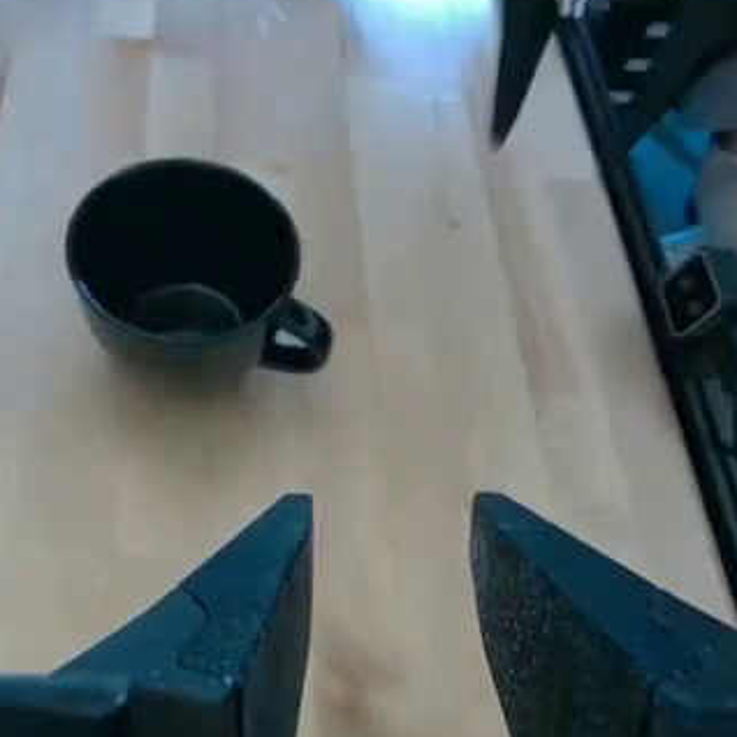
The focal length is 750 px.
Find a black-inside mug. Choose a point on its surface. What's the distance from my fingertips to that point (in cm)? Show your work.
Where the fingertips would meet: pixel (389, 521), depth ~ 11.0 cm
Black-inside mug: pixel (181, 235), depth ~ 41.0 cm
Forward = object depth - fingertip depth = 41.0 - 11.0 = 30.0 cm
Right of the fingertips ~ -8.5 cm
Down from the fingertips ~ -10.4 cm
Total distance = sqrt(forward**2 + right**2 + down**2) = sqrt(30.0**2 + (-8.5)**2 + (-10.4)**2) = 32.9 cm
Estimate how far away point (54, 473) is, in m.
0.381
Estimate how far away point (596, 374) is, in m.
0.468
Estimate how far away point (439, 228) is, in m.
0.506
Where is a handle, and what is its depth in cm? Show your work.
Location: (300, 323)
Edges: (291, 371), (307, 306)
Span in the image = sqrt((307 - 291)**2 + (371 - 306)**2) = 67 px
Actual span ~ 3.4 cm
Depth = focal length * actual span / span in the image = 750 * 3.4 / 67 = 38.1 cm
